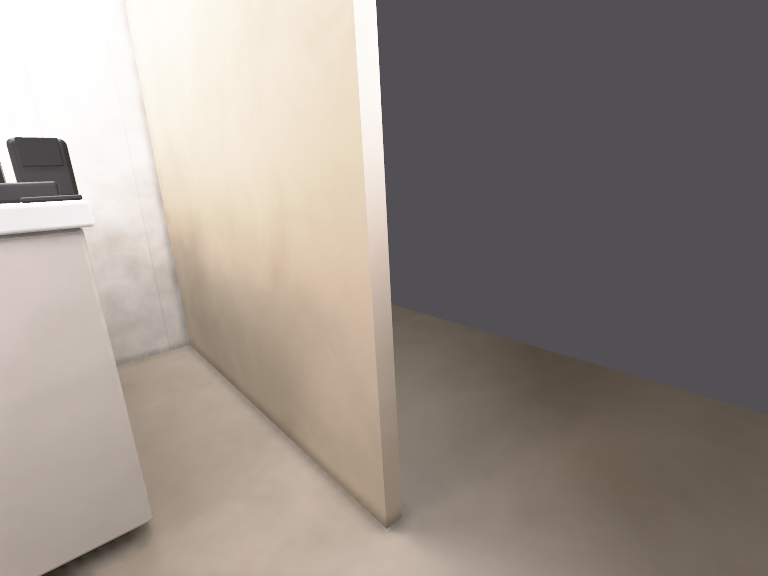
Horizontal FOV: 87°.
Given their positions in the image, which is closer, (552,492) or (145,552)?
(145,552)

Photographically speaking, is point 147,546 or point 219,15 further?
point 219,15

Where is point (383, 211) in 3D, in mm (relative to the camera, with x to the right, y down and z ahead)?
(-1, -152, 805)

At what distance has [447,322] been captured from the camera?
232.0 centimetres

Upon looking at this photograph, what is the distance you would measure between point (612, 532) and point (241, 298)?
4.093 ft

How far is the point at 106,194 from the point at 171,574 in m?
1.636

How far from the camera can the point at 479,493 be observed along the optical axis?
3.491 feet

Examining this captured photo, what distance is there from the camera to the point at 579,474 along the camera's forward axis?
1111mm

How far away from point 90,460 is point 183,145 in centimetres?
116.1

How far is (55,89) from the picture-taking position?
1680 millimetres

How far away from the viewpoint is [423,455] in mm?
1221

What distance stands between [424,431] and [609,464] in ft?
1.767

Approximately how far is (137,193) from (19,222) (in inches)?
53.67

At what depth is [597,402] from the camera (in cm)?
144.7

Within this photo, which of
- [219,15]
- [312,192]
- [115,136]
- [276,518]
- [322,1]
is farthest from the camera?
[115,136]

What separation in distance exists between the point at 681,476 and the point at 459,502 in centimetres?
60.5

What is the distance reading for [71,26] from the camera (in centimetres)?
168.0

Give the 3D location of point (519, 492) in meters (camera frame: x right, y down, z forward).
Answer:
(0.354, 0.535, 1.060)

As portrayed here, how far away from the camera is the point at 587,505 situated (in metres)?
1.007

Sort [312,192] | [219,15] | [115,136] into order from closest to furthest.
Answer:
[312,192] < [219,15] < [115,136]

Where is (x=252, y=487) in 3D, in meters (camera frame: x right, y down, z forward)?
(-0.366, 0.556, 1.129)

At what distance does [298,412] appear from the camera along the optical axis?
1.238m

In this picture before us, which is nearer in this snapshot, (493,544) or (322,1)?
(322,1)
